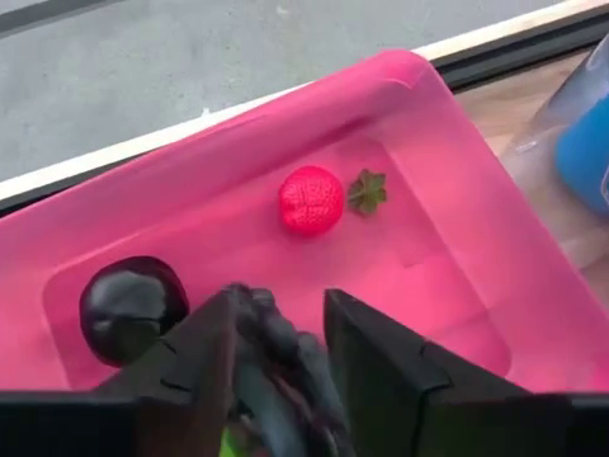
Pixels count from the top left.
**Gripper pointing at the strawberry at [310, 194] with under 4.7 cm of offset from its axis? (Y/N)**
Y

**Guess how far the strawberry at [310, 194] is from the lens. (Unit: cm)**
approximately 21.8 cm

